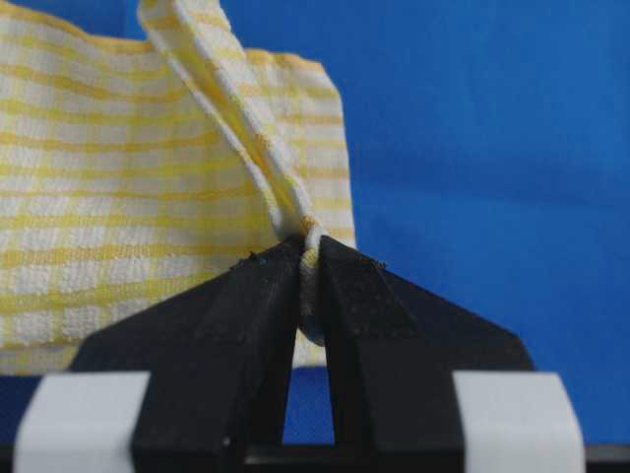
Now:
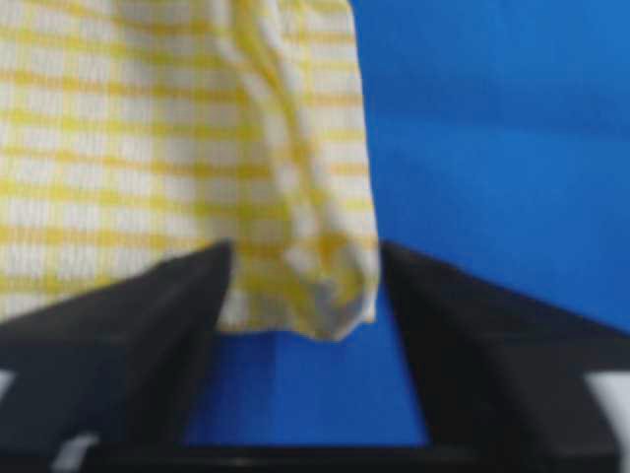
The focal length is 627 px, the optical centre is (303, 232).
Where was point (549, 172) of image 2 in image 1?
[511, 230]
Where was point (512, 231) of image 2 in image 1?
[477, 282]
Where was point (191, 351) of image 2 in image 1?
on the gripper
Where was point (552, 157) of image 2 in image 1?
[513, 216]
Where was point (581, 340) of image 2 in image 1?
on the gripper
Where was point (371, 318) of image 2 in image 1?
hidden
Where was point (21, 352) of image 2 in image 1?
on the gripper
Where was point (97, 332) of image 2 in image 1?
on the gripper
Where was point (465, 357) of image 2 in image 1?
on the gripper
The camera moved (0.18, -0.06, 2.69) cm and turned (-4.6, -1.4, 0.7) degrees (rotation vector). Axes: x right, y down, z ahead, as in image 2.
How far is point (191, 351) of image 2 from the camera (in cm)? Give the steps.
In image 1: it moves with the camera, so can't triangulate
Depth by eye ≈ 13.7 cm
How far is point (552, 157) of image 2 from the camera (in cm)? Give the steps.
In image 1: (513, 216)
Lens distortion: small
With the camera's turn undone = (513, 216) rotated by (4.6, 1.4, -0.7) degrees = (531, 162)
Disparity in x = 531 - 552 = -21 px
Pixels from centre = 531 - 303 = 228 px
Depth = (focal length · move right - pixels from centre · move ahead) / disparity = (627 · 0.18 - 228 · 2.69) / (-21) = (112.86 - 613.32) / (-21) = -500.46 / (-21) = 23.8 cm
